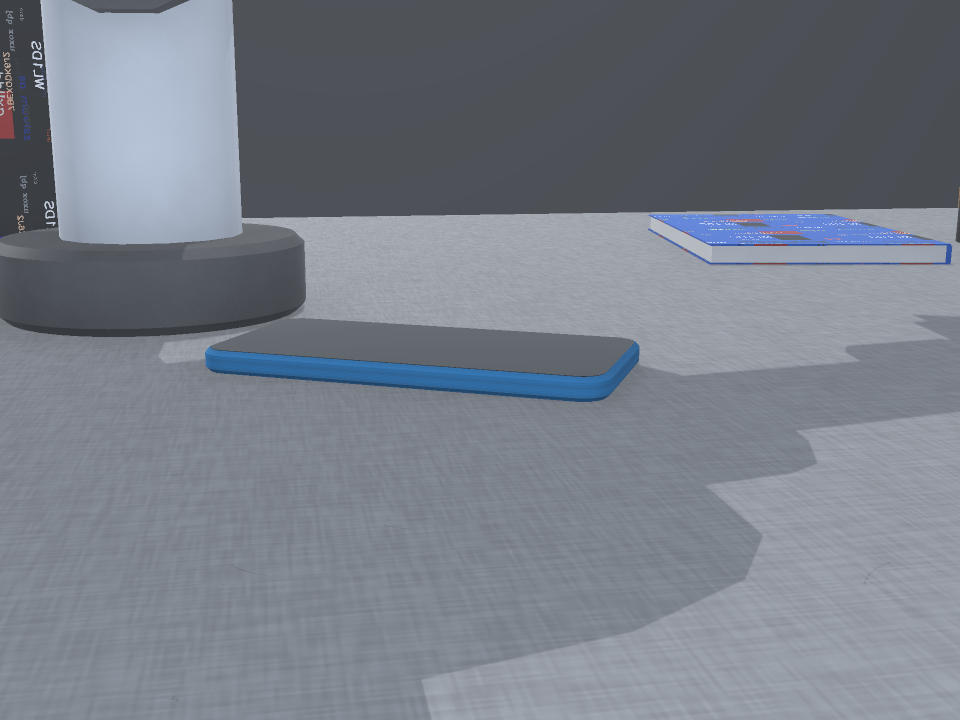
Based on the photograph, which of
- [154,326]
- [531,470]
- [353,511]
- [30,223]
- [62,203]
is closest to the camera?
[353,511]

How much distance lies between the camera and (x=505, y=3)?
1150 millimetres

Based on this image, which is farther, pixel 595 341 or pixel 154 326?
pixel 154 326

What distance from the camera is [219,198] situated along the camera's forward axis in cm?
48.3

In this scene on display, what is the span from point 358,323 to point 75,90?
0.155 metres

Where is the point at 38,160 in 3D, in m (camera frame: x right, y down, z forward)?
(-0.255, -0.115, 0.638)

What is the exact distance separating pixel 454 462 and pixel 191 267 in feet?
0.675

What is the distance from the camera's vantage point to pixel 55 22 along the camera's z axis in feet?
1.494

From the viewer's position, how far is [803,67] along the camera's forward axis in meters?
1.225

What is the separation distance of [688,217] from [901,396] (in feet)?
1.697

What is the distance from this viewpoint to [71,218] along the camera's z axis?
18.59 inches

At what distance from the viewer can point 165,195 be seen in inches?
18.27

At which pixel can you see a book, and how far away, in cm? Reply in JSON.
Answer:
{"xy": [794, 240], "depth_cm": 69.4}

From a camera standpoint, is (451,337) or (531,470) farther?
(451,337)

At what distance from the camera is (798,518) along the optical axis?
0.805 ft

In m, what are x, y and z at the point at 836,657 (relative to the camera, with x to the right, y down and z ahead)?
(0.059, 0.049, 0.182)

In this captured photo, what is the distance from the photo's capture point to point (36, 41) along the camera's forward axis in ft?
2.059

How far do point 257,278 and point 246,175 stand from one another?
70.3cm
